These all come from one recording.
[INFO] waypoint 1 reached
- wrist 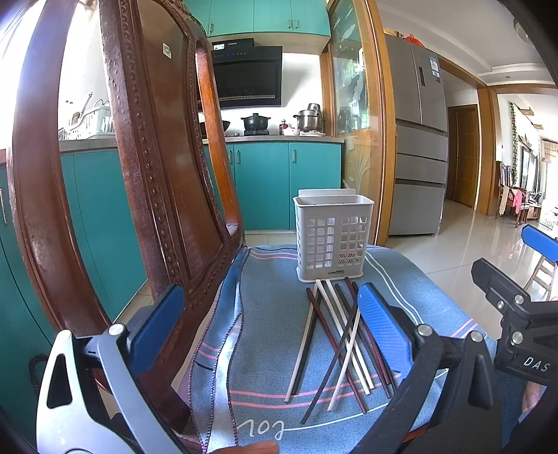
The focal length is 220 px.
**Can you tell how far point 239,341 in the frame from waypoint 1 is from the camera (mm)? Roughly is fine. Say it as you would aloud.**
two hundred fifty-six millimetres

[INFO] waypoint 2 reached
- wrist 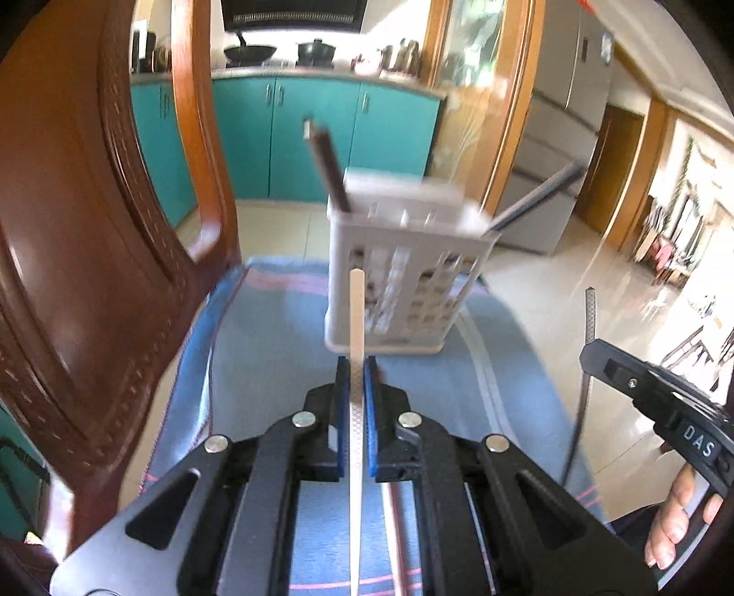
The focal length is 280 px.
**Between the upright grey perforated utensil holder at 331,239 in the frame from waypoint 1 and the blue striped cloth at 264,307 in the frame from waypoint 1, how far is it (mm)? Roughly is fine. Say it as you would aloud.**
one hundred fifty-seven millimetres

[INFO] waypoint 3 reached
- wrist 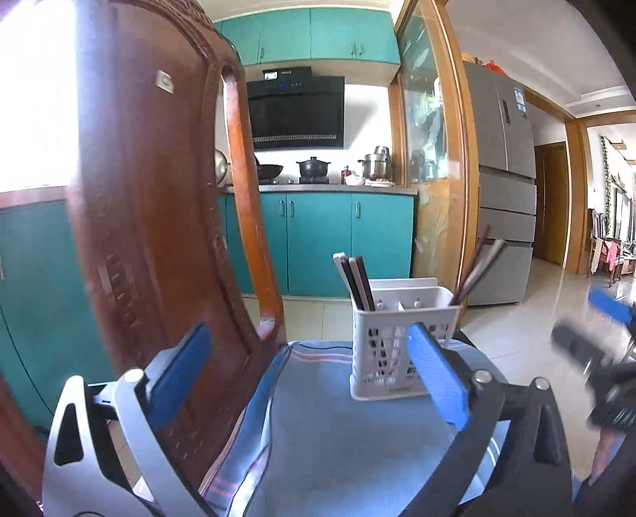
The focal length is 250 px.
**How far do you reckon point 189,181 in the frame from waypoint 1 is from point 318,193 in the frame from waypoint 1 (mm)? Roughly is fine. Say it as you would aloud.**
two hundred thirty-eight millimetres

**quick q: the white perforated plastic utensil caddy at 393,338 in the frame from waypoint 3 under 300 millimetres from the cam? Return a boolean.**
true

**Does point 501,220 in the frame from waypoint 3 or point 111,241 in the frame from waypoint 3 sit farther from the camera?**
point 501,220 in the frame from waypoint 3

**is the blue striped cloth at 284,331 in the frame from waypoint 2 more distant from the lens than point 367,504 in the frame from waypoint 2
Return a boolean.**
true

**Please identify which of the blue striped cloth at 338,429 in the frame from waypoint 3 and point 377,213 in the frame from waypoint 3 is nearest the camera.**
the blue striped cloth at 338,429 in the frame from waypoint 3

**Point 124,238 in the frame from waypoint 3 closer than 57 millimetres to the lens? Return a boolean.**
false

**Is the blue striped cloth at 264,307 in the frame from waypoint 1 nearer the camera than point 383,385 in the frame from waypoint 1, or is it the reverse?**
point 383,385 in the frame from waypoint 1

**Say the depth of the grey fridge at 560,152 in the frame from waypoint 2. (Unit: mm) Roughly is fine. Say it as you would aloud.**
one thousand one hundred sixty-six millimetres

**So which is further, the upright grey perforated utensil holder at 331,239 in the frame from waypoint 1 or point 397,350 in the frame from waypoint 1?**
the upright grey perforated utensil holder at 331,239 in the frame from waypoint 1

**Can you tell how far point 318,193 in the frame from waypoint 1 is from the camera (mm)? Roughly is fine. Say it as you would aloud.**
three hundred ninety-two millimetres

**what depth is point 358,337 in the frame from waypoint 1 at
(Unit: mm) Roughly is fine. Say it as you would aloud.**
two hundred forty-nine millimetres

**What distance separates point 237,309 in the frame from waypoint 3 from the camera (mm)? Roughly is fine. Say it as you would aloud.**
two hundred sixty-one millimetres

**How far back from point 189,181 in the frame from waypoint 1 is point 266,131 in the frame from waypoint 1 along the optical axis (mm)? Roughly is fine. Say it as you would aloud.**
one thousand four hundred fifty-two millimetres

